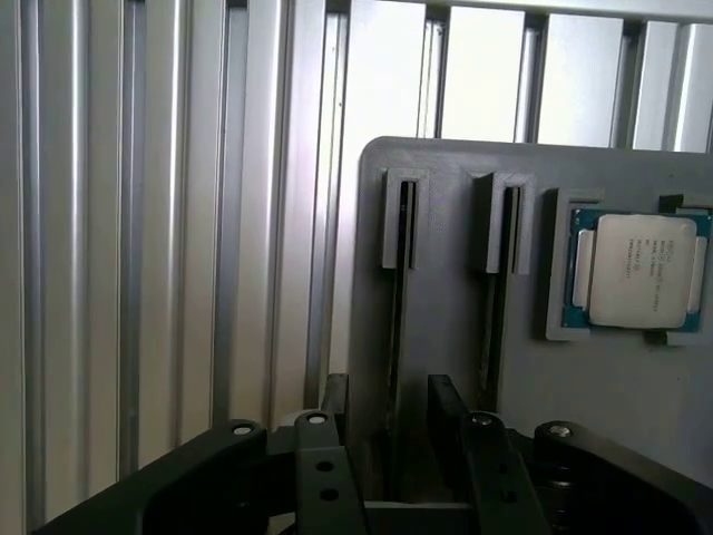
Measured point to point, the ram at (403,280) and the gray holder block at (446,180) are 1.8 inches apart.
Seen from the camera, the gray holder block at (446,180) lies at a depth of 6.8 inches.
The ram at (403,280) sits 6.2 inches from the camera.
